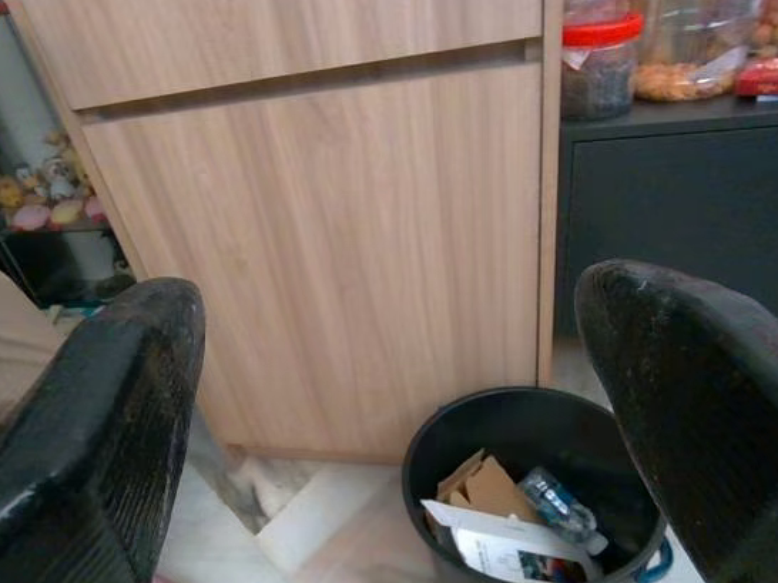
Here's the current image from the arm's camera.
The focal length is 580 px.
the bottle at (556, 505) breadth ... 0.051 m
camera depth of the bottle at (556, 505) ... 0.776 m
